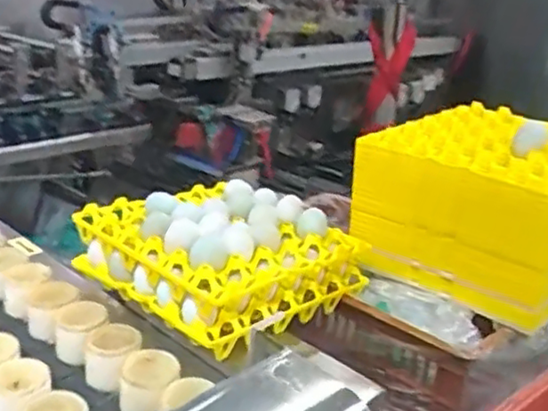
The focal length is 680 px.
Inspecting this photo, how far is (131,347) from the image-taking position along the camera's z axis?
74.5 cm

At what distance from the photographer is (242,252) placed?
2.641 ft

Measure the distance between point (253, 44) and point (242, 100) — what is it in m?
0.154

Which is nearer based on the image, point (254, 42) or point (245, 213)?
point (245, 213)

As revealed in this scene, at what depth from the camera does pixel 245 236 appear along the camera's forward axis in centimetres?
80.7

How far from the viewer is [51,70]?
163.9 centimetres

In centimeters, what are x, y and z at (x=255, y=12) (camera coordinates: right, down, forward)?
(-4.6, -49.0, 172.5)

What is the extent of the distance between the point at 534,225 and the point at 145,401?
46.0cm

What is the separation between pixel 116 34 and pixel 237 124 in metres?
0.389

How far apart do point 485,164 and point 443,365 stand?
0.244m

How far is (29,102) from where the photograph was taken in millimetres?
1602

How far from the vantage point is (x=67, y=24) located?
1.768 meters

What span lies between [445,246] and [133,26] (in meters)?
1.130

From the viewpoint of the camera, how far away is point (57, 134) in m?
1.652

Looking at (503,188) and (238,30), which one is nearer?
(503,188)

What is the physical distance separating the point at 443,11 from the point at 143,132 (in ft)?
2.856

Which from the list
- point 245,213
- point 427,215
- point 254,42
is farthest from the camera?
point 254,42

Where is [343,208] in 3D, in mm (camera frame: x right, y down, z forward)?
(119, 5, 1155)

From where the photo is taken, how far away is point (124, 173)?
2024mm

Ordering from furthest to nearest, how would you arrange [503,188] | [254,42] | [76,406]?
[254,42]
[503,188]
[76,406]

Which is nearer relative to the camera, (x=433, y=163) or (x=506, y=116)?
(x=433, y=163)

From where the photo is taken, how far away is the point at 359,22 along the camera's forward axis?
1.970m

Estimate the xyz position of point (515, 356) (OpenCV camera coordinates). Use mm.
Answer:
(291, 182, 818)
